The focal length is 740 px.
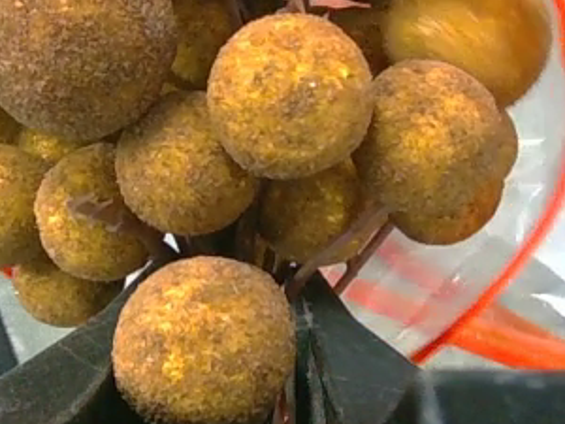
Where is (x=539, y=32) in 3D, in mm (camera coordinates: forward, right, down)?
(116, 40, -28)

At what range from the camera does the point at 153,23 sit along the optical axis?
9.9 centimetres

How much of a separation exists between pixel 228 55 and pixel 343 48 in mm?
15

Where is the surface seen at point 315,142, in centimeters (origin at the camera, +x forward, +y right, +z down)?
(9.5, 0.4, -0.9)

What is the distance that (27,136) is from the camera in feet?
0.424

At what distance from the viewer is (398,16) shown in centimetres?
12.3

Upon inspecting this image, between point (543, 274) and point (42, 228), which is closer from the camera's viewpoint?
point (42, 228)

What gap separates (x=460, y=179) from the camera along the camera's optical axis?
10.4 centimetres

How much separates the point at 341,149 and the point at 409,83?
0.049 ft

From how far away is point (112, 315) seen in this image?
106 millimetres

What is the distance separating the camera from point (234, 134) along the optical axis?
0.096 m

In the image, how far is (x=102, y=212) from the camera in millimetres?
113

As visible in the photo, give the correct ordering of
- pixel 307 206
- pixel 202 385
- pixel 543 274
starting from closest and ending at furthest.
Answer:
pixel 202 385 < pixel 307 206 < pixel 543 274

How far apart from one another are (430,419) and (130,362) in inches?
2.15

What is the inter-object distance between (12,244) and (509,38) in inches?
3.44

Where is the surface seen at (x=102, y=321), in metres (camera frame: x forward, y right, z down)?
(0.104, -0.025, 0.015)

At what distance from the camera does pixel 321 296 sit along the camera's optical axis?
0.380ft

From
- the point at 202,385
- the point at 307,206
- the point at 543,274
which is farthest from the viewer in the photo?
the point at 543,274

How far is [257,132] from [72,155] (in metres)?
0.039

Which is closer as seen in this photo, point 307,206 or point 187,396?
point 187,396

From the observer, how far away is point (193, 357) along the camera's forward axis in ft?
0.272

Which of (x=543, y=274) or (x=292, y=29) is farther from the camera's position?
(x=543, y=274)
